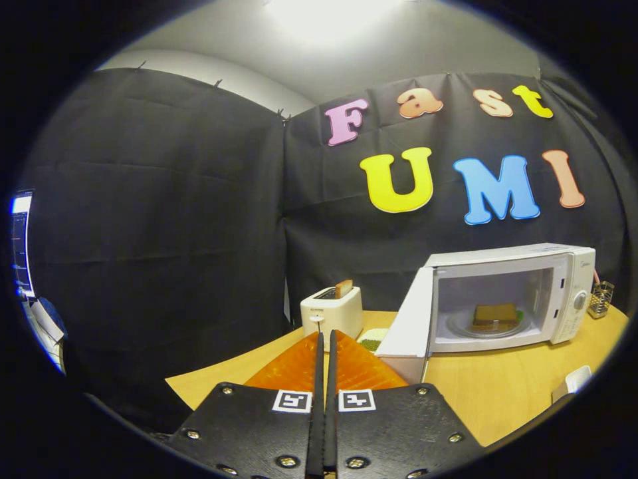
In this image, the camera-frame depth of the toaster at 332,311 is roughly 18.9 in.
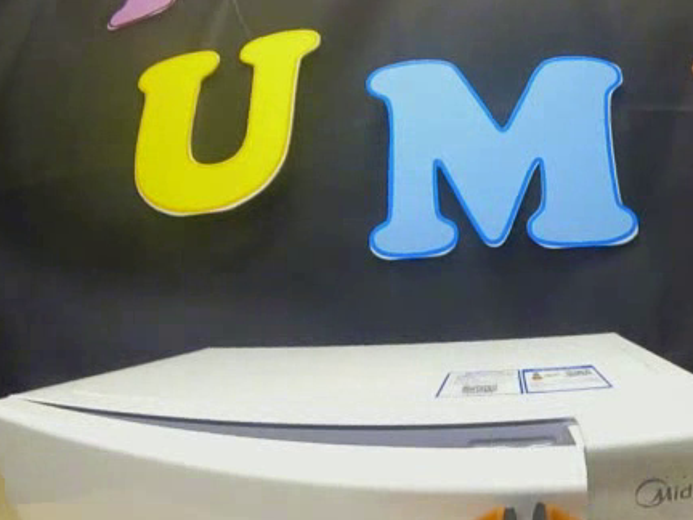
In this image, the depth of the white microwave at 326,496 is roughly 6.1 in.
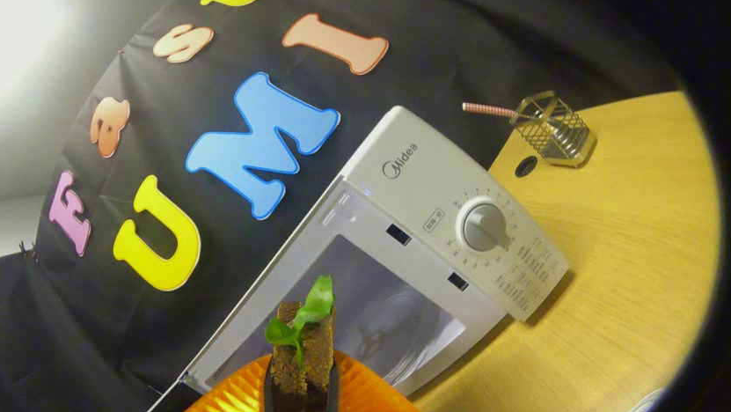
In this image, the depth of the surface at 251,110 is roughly 25.8 in.
